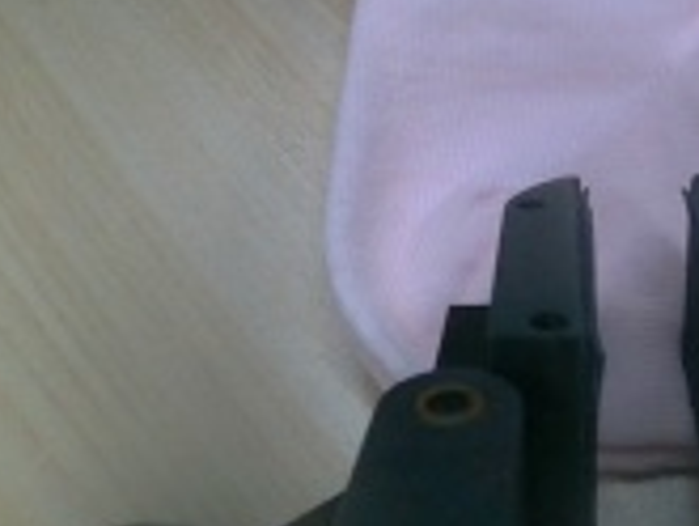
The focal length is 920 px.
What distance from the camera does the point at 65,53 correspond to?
6.42 inches

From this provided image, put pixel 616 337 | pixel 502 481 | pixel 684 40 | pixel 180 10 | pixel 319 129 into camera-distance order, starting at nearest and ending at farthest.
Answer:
1. pixel 502 481
2. pixel 616 337
3. pixel 684 40
4. pixel 319 129
5. pixel 180 10

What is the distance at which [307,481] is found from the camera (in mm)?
115

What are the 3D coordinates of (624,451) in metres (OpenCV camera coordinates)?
(0.027, 0.019, 0.089)

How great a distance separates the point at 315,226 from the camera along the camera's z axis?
0.426ft

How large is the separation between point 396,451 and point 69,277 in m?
0.085

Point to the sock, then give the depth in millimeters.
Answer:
(595, 57), 116 millimeters

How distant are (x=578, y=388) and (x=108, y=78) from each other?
0.361 feet

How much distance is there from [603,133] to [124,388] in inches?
2.72

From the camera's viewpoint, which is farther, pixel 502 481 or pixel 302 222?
pixel 302 222

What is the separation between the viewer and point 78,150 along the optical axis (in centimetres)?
15.1

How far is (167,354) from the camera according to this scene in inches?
5.07

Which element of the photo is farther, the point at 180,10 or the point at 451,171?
the point at 180,10

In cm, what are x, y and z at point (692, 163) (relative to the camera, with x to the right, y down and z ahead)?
(3.9, -1.1, 9.9)

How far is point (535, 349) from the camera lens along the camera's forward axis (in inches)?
2.81

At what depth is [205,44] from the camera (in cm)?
15.6

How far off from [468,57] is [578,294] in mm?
56

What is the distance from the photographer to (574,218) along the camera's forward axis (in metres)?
0.086
